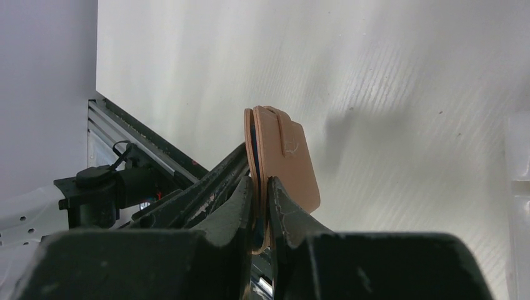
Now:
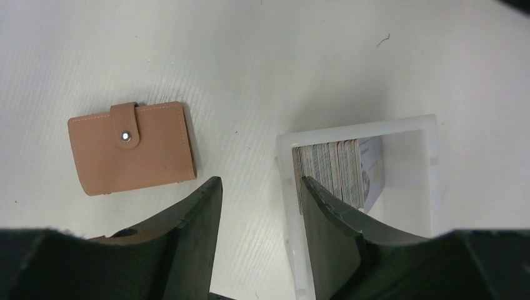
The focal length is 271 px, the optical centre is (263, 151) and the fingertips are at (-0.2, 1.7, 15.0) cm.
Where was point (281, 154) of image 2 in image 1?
[511, 149]
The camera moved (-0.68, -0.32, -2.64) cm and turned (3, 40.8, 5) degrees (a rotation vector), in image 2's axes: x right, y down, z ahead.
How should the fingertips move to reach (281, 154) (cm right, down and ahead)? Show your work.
Same point in image 1: (511, 149)
Lens distortion: too large to triangulate
Depth by eye: about 19.6 cm
Right of the camera = (x - centre x) * depth / focal length = (281 - 263) * 19.6 / 271 = 1.3 cm
Down from the camera = (y - centre y) * depth / focal length = (154 - 151) * 19.6 / 271 = 0.2 cm
Offset = (right, down, depth) - fingertips = (1.3, 0.2, 19.6) - (-0.2, 1.7, 15.0) = (1.5, -1.5, 4.6) cm
Would closing now pinch that exact spot? no
